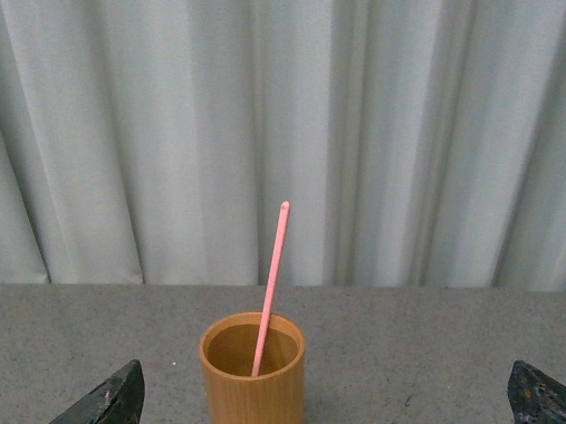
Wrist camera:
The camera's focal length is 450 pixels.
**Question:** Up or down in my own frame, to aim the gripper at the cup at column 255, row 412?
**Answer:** Down.

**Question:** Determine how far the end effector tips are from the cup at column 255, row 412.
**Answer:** Roughly 0.245 m.

